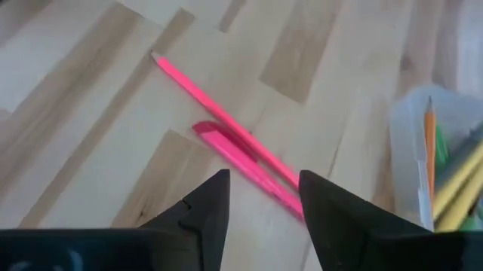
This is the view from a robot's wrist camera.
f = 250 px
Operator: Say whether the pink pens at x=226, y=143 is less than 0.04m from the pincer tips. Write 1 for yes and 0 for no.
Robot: 0
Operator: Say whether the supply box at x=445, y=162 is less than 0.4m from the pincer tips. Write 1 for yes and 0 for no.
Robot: 1
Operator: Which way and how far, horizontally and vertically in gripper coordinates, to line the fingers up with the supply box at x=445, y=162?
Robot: right: 0.180m, then down: 0.046m
